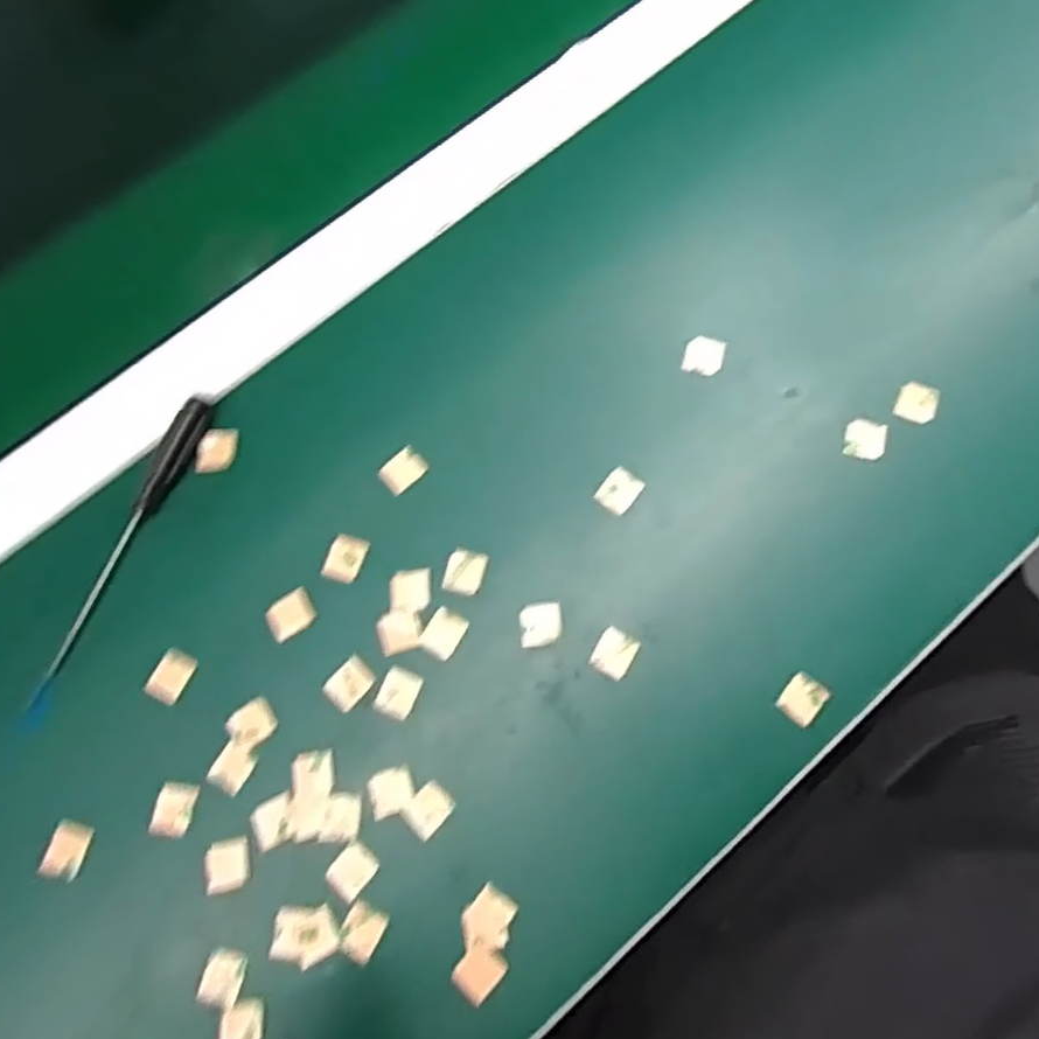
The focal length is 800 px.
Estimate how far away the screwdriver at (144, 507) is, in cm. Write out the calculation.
Opposite edges: (210, 400), (28, 708)
Real size across the line of sight ≈ 16.1 cm
Apparent size = √((210 − 28)² + (708 − 400)²) = 358 px
Depth = focal length × real size ÷ apparent size = 800 × 16.1 ÷ 358 = 36.0 cm
